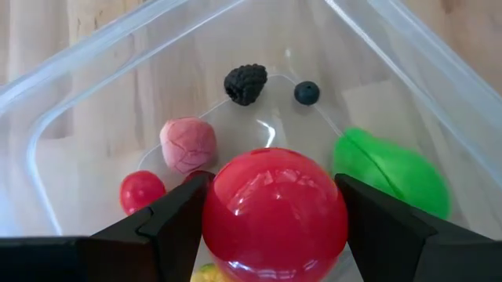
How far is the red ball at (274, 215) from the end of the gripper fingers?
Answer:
Around 3.3 centimetres
